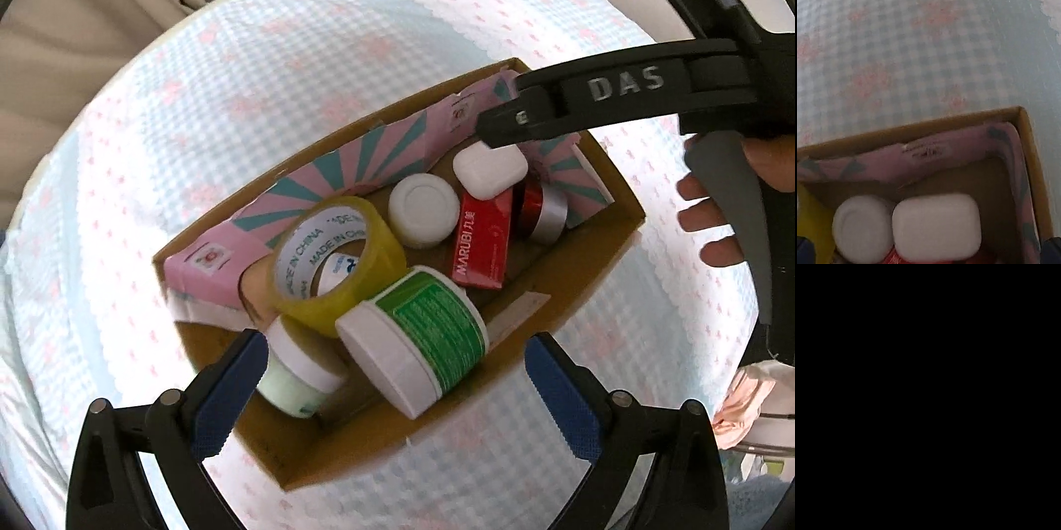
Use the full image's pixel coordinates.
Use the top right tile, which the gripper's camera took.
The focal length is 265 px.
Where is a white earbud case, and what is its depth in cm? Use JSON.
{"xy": [937, 224], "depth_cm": 16.6}
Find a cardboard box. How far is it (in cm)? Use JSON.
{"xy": [1033, 172], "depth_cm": 12.1}
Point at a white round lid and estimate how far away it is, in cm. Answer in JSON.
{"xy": [862, 234], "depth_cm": 19.1}
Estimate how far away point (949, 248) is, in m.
0.164
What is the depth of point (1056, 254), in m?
0.092
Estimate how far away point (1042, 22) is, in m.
0.222
